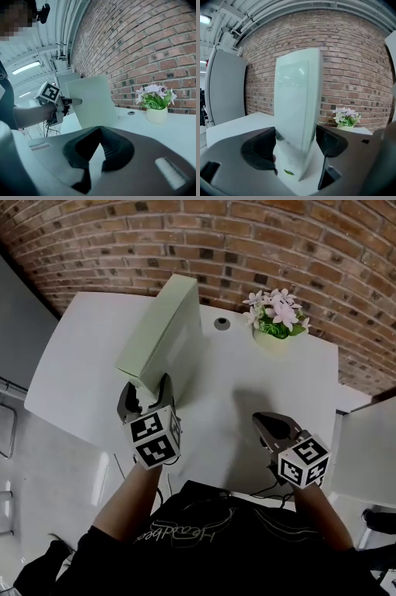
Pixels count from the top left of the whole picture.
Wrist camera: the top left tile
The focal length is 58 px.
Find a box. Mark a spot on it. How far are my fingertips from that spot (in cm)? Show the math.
Where the fingertips would meet: pixel (95, 124), depth ≈ 10.7 cm
Box: pixel (92, 99), depth ≈ 31.5 cm
Forward = object depth - fingertip depth = 31.5 - 10.7 = 20.8 cm
Right of the fingertips ≈ -3.1 cm
Down from the fingertips ≈ -4.2 cm
Total distance = √(forward² + right² + down²) = √(20.8² + (-3.1)² + (-4.2)²) = 21.4 cm
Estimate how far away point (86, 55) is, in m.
0.88
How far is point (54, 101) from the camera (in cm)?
17.3
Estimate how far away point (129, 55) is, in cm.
36.3
